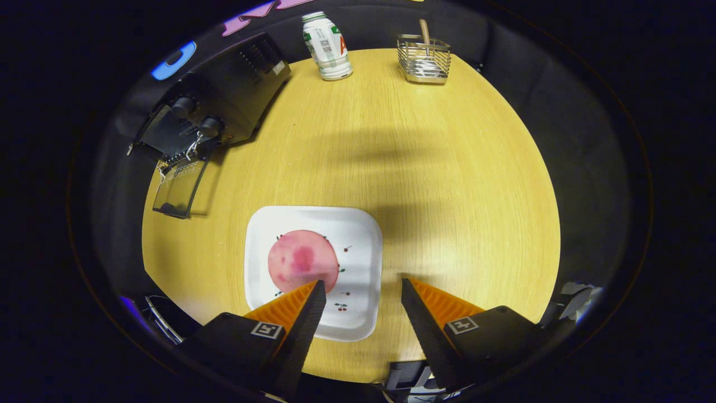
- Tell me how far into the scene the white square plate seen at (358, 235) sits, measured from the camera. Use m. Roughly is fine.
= 0.18
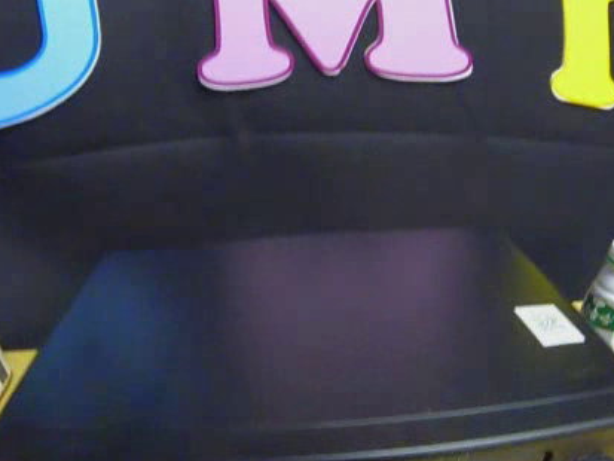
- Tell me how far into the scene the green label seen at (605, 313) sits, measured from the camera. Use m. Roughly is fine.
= 0.38
